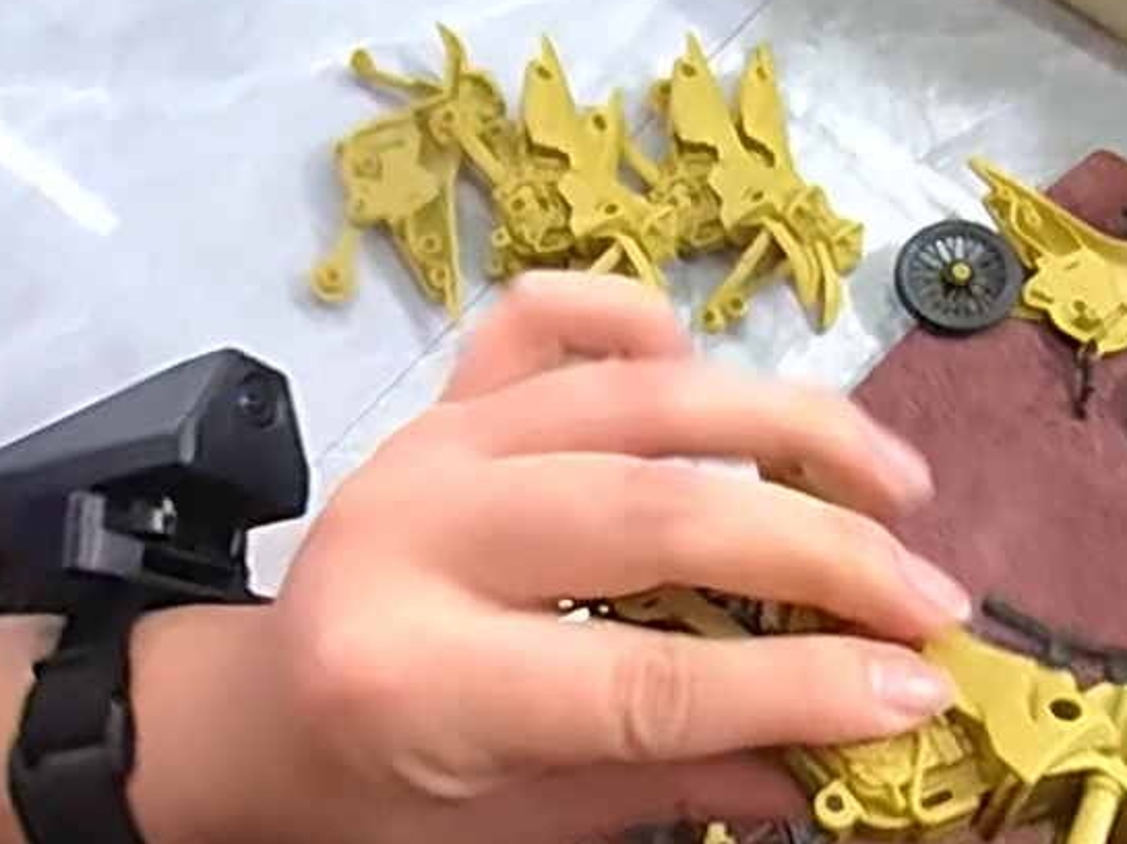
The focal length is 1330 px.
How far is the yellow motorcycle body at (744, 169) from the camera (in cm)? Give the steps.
Edge pixels: (753, 52), (825, 329)
Actual size ≈ 9.1 cm
Size in pixels = √((825 - 753)² + (329 - 52)²) = 286 px
Depth = focal length · actual size / size in pixels = 1330 · 9.1 / 286 = 42.3 cm
